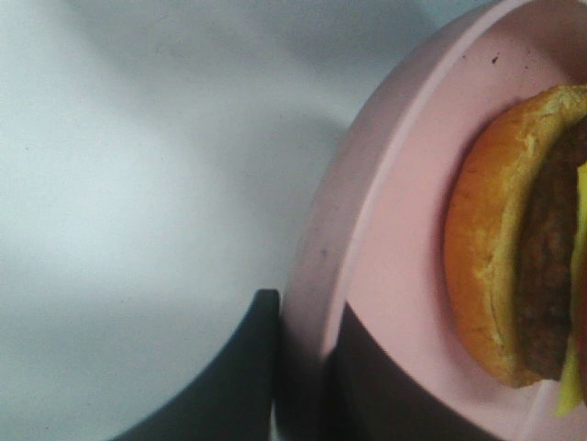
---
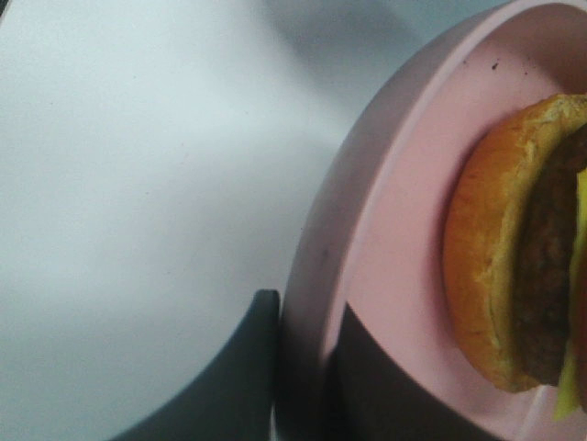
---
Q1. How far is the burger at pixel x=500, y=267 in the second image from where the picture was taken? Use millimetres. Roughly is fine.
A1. 130

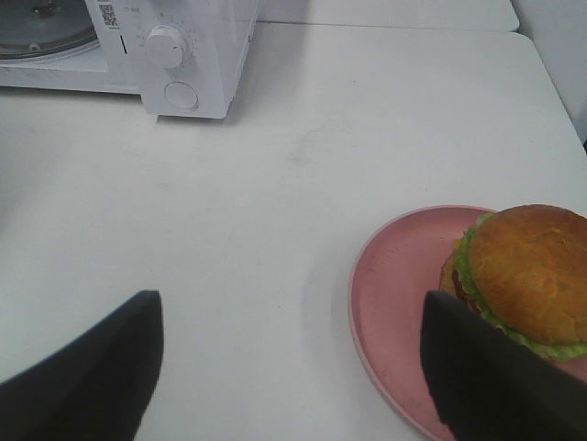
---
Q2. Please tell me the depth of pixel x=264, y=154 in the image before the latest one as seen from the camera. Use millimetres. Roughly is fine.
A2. 255

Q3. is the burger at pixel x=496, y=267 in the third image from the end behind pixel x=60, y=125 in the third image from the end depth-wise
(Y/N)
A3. N

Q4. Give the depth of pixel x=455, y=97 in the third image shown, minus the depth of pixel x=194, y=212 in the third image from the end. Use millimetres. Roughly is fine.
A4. 345

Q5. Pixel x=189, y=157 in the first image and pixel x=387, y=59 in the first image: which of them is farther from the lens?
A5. pixel x=387, y=59 in the first image

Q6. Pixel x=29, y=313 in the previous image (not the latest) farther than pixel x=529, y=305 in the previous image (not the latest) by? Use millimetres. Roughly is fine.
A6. 59

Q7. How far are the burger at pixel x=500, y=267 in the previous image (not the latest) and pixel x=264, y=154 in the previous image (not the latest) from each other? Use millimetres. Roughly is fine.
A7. 152

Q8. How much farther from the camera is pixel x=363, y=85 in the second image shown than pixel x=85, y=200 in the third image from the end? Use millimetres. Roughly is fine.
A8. 115

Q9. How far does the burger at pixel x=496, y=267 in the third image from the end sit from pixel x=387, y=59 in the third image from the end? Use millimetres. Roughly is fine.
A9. 196

